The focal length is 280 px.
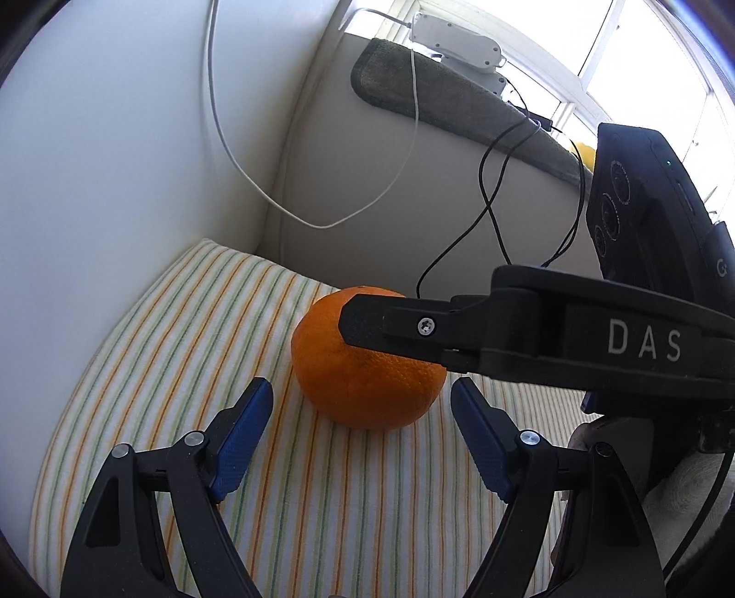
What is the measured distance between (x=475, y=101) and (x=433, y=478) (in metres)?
0.34

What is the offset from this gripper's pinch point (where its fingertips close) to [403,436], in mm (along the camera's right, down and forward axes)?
(22, 34, 6)

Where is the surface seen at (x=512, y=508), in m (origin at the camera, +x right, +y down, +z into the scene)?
(0.035, 0.047, 0.046)

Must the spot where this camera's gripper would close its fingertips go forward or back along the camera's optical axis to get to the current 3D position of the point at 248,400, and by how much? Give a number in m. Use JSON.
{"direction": "back", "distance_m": 0.038}

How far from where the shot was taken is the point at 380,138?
0.27 metres

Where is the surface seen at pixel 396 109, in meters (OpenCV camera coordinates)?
(0.036, -0.208, 0.246)

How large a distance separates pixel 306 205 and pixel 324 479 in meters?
0.31

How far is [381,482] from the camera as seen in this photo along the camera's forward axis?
115mm

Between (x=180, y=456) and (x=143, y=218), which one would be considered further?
(x=143, y=218)

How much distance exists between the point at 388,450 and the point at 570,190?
0.37m

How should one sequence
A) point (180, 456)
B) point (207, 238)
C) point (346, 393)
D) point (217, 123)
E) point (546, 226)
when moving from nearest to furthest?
point (180, 456) < point (346, 393) < point (217, 123) < point (207, 238) < point (546, 226)

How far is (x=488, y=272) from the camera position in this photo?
1.224 ft

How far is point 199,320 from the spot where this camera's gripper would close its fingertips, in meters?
0.09

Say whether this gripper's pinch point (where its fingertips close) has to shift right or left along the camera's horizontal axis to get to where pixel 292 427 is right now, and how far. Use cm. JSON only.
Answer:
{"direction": "left", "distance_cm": 3.2}

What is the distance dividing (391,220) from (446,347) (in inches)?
11.53

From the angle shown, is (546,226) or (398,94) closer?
(398,94)

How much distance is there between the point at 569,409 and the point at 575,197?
0.868ft

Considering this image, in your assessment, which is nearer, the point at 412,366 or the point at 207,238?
the point at 412,366

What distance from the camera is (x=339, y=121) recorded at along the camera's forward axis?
26.3 cm

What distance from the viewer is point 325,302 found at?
0.12 m

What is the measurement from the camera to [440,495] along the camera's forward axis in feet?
0.39

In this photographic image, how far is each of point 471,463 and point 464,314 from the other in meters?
0.12

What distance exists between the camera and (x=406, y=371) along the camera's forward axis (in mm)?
103

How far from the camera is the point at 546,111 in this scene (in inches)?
28.68

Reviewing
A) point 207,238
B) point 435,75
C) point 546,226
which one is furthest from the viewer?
point 546,226

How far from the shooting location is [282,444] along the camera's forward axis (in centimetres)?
11.2

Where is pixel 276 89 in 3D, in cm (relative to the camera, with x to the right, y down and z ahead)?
(-7.5, -18.8, 18.4)
